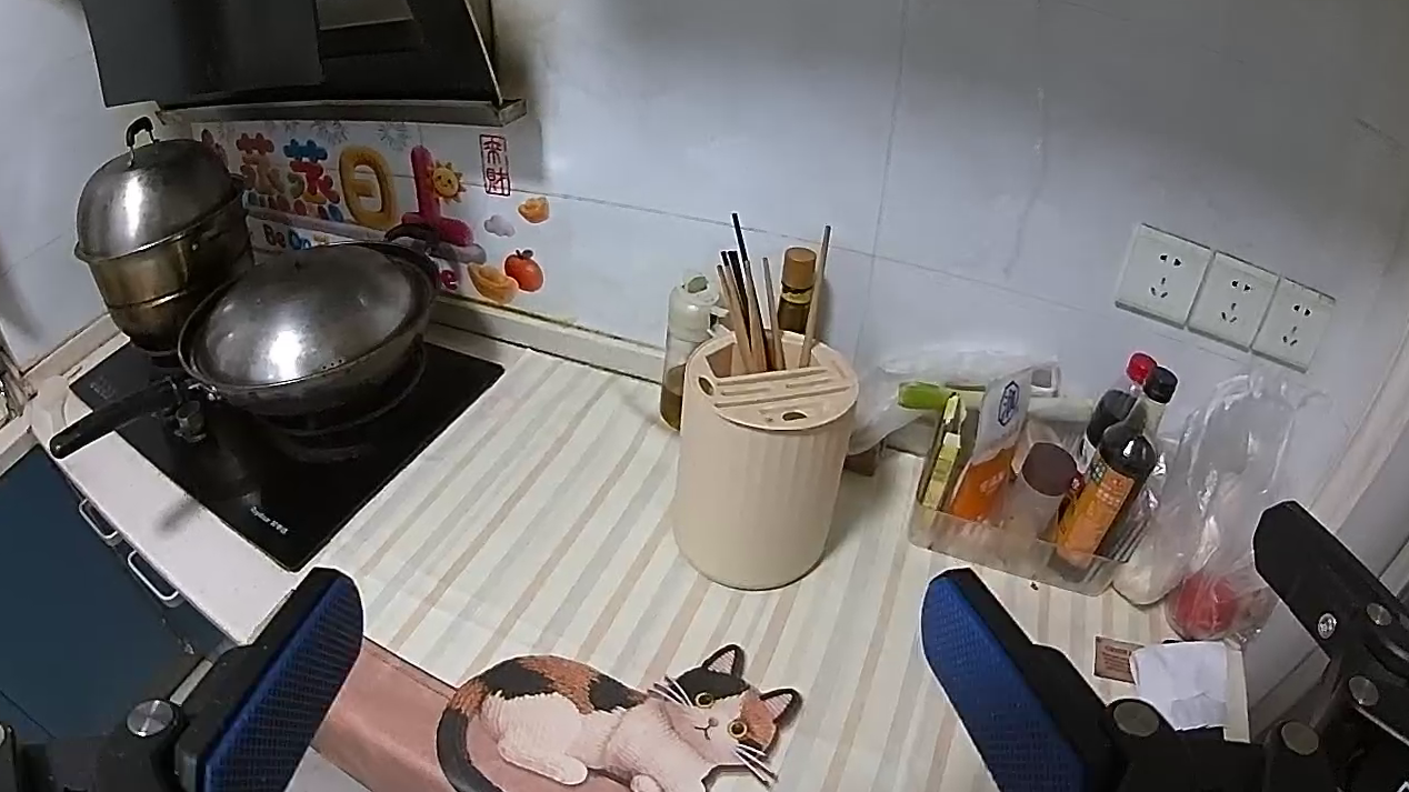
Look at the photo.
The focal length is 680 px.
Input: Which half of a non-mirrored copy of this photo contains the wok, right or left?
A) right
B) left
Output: B
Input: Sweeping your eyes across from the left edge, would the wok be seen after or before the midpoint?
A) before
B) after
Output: A
